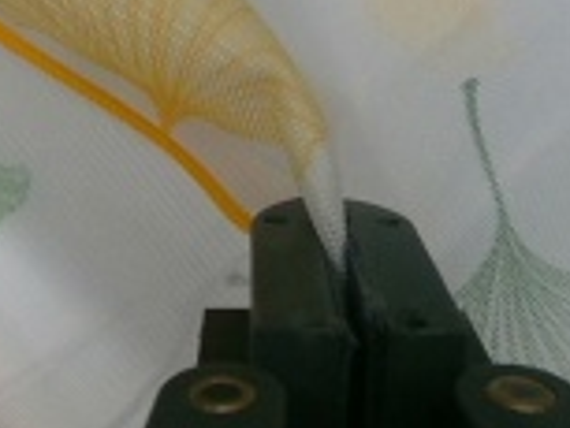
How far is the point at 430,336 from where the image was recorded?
7.9 centimetres

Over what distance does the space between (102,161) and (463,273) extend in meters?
0.068

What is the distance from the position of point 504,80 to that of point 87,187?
0.082m

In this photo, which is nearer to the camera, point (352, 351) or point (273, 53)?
point (352, 351)

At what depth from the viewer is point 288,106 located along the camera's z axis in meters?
0.137

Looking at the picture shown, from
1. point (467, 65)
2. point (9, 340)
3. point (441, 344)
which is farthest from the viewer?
point (467, 65)

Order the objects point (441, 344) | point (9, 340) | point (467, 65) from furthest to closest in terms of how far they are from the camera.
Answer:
point (467, 65) > point (9, 340) > point (441, 344)

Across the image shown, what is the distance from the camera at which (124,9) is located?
13.8cm

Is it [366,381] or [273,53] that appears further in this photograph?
[273,53]

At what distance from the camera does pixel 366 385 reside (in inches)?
3.25

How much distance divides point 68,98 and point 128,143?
0.015 metres

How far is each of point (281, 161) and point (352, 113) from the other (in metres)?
0.021

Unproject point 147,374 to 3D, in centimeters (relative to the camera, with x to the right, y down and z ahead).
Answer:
(-2.3, 2.7, 13.5)

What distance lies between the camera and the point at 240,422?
71mm

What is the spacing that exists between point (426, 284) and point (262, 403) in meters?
0.025

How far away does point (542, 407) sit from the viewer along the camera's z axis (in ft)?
0.241

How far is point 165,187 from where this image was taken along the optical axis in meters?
0.134

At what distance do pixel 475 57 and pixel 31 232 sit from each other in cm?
8.9

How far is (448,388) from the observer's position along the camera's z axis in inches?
3.08

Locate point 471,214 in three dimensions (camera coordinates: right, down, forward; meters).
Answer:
(0.034, 0.000, 0.150)

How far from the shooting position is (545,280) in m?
0.150

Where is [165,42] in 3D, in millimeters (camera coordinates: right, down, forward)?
(-21, -29, 138)
